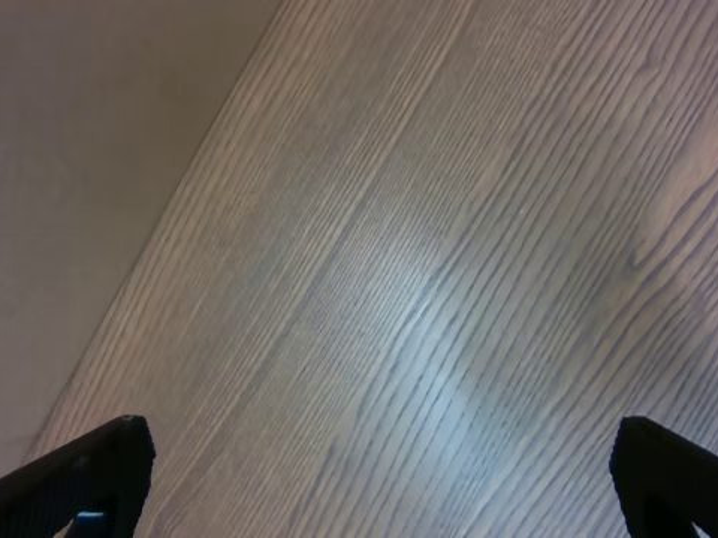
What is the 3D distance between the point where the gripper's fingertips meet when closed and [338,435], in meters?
0.32

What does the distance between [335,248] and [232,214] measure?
0.10 metres

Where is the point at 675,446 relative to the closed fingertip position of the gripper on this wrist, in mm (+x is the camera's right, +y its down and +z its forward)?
(48, -6, -19)

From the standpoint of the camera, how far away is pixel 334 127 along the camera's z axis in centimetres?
42.2

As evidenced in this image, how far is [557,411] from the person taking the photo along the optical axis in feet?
1.15

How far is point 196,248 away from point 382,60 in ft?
0.77

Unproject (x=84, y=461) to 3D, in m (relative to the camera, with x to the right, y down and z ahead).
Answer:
(-0.043, 0.030, 0.077)

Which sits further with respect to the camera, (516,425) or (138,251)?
(138,251)

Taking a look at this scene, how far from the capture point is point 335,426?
397mm

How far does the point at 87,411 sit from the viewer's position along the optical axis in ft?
1.54

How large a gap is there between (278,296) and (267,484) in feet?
0.52

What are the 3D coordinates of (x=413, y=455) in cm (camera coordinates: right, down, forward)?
(4.3, 14.5, 37.7)

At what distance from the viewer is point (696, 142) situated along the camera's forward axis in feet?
1.11

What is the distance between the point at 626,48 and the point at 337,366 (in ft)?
1.10

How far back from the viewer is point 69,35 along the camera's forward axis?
31.2 centimetres

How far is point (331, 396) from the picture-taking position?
1.313 feet

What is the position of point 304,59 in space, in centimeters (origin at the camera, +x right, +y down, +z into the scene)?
(-4.9, -18.9, 43.7)

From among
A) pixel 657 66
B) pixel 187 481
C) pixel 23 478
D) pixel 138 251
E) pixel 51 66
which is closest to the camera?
pixel 23 478

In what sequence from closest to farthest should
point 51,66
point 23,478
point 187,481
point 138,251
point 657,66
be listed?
point 23,478, point 51,66, point 657,66, point 187,481, point 138,251

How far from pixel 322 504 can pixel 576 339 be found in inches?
9.41

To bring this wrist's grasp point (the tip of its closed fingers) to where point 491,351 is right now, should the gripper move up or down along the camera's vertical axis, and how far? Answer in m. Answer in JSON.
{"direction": "down", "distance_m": 0.029}

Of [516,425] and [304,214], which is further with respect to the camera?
[304,214]

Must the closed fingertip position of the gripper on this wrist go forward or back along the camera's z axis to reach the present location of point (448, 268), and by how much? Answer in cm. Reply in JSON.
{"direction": "forward", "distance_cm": 28.8}

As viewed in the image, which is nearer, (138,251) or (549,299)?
(549,299)

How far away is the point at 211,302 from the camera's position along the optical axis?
0.44 metres

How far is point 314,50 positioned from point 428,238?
20.2 cm

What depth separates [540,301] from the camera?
360 millimetres
